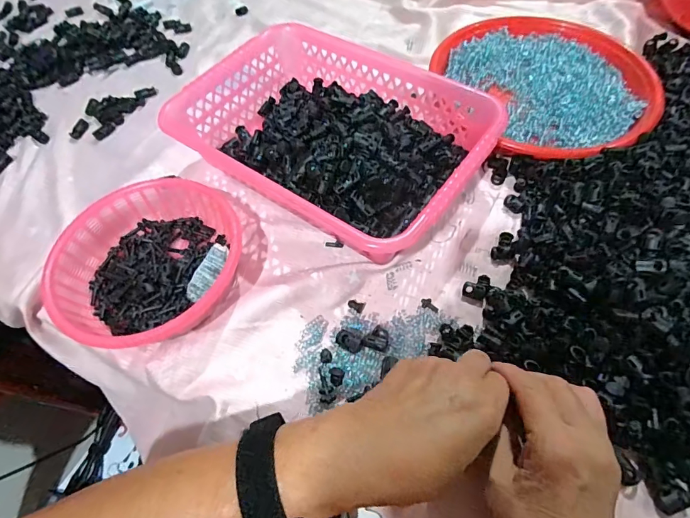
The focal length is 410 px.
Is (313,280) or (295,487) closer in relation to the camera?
(295,487)

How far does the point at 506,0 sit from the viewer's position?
2.034 feet

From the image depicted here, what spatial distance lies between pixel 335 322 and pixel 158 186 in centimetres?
23.2

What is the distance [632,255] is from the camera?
0.329 m

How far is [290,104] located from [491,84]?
25.1 centimetres

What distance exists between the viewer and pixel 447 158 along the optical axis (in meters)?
0.418

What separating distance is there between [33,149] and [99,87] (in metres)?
0.127

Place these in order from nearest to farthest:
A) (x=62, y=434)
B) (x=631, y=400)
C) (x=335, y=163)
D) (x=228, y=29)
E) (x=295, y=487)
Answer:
1. (x=295, y=487)
2. (x=631, y=400)
3. (x=335, y=163)
4. (x=228, y=29)
5. (x=62, y=434)

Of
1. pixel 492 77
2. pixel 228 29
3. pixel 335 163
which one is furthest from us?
pixel 228 29

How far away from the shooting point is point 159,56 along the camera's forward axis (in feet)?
1.972

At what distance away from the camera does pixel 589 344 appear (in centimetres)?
31.2

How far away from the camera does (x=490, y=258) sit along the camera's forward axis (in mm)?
389

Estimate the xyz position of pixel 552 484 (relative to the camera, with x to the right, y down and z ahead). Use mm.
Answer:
(122, 133, 239)

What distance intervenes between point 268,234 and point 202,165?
5.50 inches

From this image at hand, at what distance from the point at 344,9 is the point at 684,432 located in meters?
0.682

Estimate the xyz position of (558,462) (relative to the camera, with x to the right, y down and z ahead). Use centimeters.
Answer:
(12.6, 12.0, 23.9)

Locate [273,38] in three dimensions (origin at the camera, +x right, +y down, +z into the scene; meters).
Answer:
(-0.085, -0.264, 0.484)

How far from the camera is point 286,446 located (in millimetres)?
223

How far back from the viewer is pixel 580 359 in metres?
0.309

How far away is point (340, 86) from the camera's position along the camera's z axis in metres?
0.492

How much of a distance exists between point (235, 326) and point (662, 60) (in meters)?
0.591

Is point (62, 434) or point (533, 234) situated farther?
point (62, 434)
